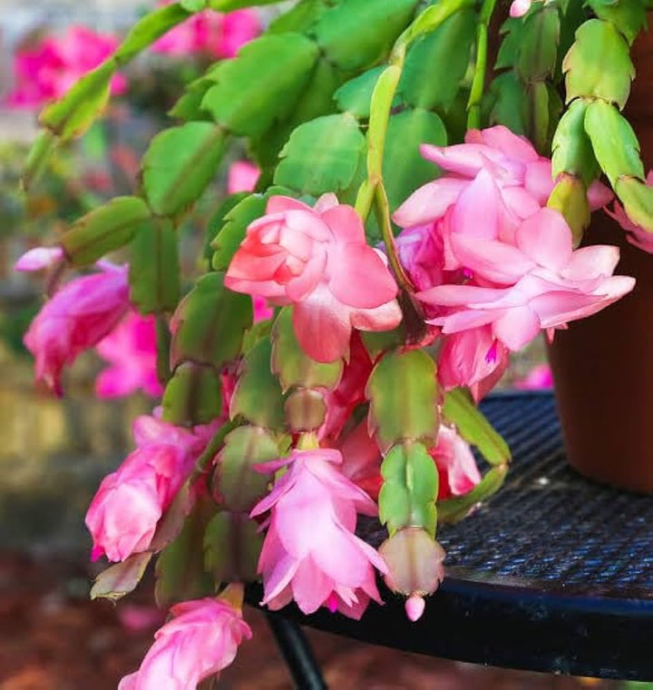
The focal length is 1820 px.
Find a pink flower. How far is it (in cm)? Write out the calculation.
Pixel: (538, 285)
Opposite edges: (431, 320), (618, 260)
Size in pixels = √((618 − 431)² + (320 − 260)²) = 196 px
Real size ≈ 5.7 cm
Depth = focal length × real size / size in pixels = 1820 × 5.7 / 196 = 52.9 cm
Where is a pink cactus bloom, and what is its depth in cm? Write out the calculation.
Pixel: (484, 198)
Opposite edges: (397, 209), (604, 185)
Size in pixels = √((604 − 397)² + (209 − 185)²) = 208 px
Real size ≈ 6.4 cm
Depth = focal length × real size / size in pixels = 1820 × 6.4 / 208 = 56.0 cm
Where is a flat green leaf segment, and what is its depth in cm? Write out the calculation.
Pixel: (260, 83)
Opposite edges: (216, 121), (310, 40)
Size in pixels = √((310 − 216)² + (121 − 40)²) = 124 px
Real size ≈ 4.3 cm
Depth = focal length × real size / size in pixels = 1820 × 4.3 / 124 = 63.1 cm
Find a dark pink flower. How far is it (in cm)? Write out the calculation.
Pixel: (317, 272)
Opposite edges: (254, 221), (388, 329)
Size in pixels = √((388 − 254)² + (329 − 221)²) = 172 px
Real size ≈ 4.9 cm
Depth = focal length × real size / size in pixels = 1820 × 4.9 / 172 = 51.8 cm
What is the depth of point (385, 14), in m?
0.641
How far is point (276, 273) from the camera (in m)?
0.510
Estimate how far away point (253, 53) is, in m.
0.637
